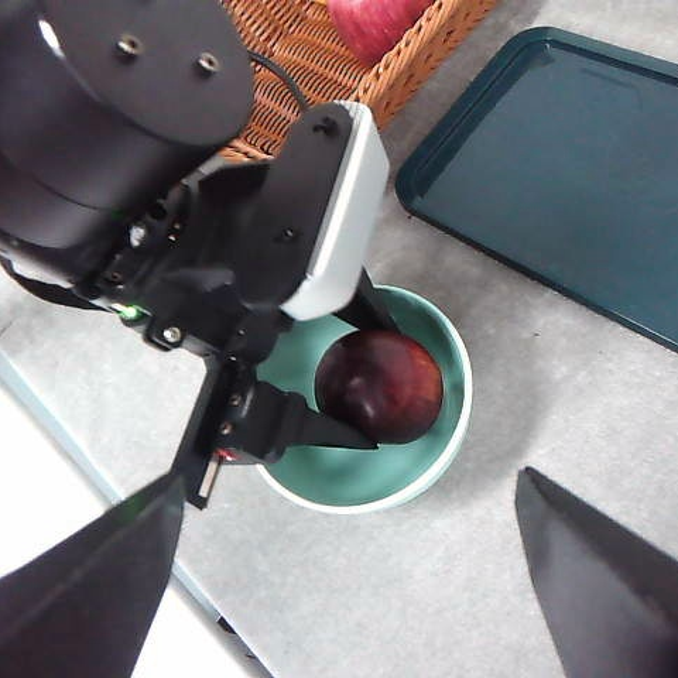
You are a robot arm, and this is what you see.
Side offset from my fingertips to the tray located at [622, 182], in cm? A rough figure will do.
It's 16 cm right.
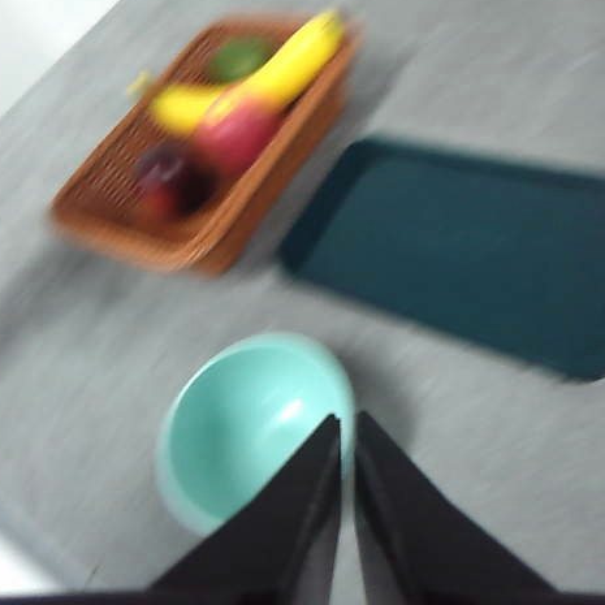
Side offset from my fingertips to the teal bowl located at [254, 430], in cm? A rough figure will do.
It's 6 cm left.
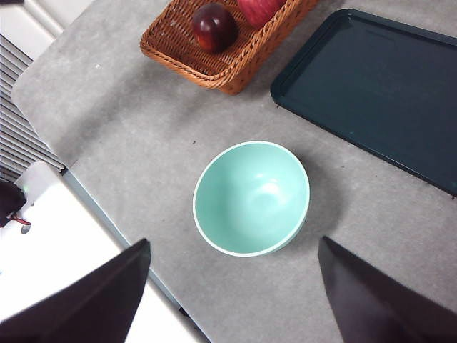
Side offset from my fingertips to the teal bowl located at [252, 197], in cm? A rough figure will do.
It's 2 cm right.
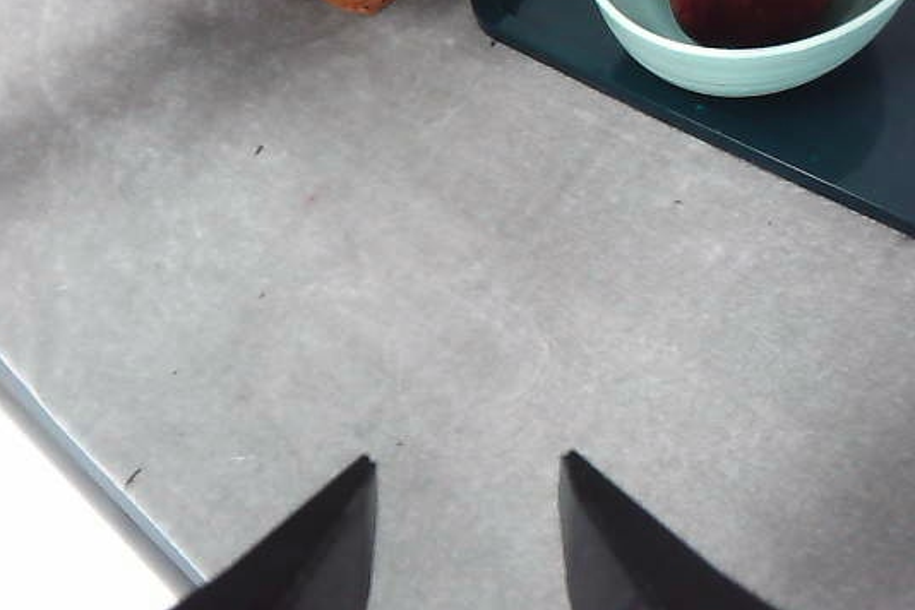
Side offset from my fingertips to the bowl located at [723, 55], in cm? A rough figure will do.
It's 9 cm right.
